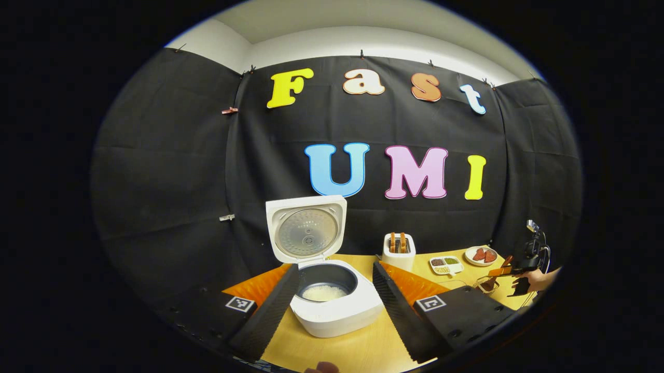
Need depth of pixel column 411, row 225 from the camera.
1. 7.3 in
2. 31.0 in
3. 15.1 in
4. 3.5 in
2
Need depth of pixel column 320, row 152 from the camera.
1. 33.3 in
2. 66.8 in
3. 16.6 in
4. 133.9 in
1
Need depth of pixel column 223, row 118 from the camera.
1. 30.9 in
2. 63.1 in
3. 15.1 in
1
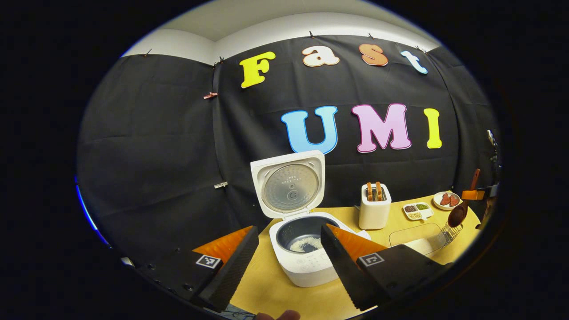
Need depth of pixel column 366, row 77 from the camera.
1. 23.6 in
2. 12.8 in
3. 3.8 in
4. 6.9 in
1
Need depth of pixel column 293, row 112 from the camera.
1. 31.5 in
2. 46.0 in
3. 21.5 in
1
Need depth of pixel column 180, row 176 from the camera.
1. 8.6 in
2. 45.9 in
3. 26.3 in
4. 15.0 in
3
